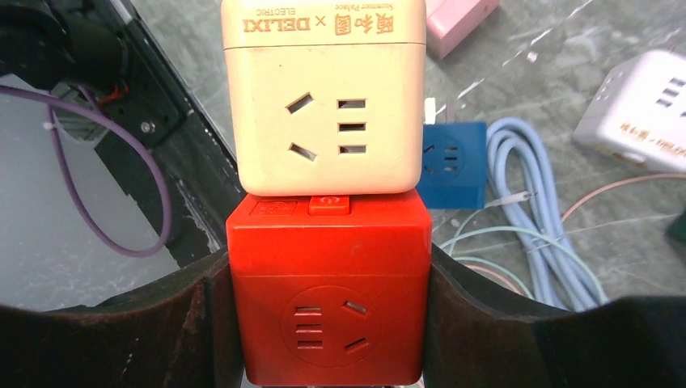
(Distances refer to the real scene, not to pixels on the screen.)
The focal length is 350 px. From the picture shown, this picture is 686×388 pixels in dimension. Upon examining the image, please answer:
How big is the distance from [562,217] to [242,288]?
0.26 m

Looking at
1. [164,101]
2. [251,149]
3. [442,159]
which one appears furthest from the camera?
[164,101]

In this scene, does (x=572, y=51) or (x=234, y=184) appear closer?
(x=572, y=51)

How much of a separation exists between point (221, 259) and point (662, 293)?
324 mm

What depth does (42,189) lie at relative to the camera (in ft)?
1.34

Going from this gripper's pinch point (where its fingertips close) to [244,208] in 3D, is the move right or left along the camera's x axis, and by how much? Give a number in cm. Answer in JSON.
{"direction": "left", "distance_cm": 2.6}

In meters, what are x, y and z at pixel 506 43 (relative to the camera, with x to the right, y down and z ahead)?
(0.122, -0.116, 0.271)

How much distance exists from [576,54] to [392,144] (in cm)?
24.3

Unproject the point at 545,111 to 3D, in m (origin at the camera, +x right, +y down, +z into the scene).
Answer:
(0.152, -0.063, 0.270)

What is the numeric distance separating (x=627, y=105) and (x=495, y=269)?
0.15 m

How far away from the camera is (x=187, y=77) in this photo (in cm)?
34.6

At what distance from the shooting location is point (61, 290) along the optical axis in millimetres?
421

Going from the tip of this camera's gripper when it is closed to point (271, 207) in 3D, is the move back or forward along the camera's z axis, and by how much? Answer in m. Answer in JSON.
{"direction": "back", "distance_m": 0.043}

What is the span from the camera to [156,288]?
0.08 metres

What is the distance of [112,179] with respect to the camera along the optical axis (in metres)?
0.38

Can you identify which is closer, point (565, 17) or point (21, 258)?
point (565, 17)

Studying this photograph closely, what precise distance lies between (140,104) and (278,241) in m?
0.33

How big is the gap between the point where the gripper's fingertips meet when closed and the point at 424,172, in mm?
112

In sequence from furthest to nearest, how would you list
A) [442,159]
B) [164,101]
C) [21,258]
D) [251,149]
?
[21,258] → [164,101] → [442,159] → [251,149]

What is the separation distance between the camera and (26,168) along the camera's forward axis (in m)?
0.41

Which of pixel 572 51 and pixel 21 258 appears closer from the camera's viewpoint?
pixel 572 51

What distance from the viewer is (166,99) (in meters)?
0.34

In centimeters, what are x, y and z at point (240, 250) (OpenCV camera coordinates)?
(-3.0, 1.6, 9.8)

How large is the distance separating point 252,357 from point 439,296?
6.0cm

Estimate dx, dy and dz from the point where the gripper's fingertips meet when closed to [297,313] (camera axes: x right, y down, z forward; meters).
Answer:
(-0.009, 0.017, -0.047)

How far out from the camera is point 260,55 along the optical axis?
93 mm

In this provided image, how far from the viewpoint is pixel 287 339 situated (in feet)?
0.34
